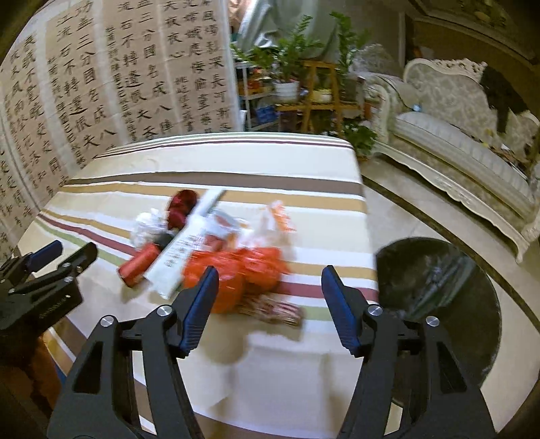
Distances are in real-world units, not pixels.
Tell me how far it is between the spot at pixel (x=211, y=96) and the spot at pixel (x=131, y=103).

41.7cm

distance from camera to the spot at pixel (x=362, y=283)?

16.2cm

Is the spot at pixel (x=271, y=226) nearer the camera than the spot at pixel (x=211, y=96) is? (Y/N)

Y

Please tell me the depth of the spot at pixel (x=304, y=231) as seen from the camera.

21.3cm

